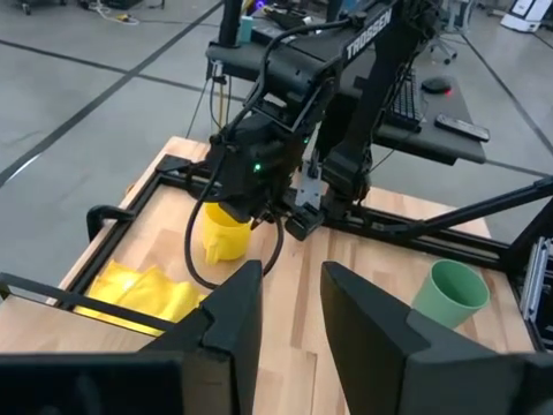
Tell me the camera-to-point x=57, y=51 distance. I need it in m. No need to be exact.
Close to 3.0 m.

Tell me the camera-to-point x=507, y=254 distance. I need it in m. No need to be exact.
Close to 0.7 m.

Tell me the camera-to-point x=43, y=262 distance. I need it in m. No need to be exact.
Close to 1.5 m.

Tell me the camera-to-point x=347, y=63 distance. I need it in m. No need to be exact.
Close to 0.4 m.

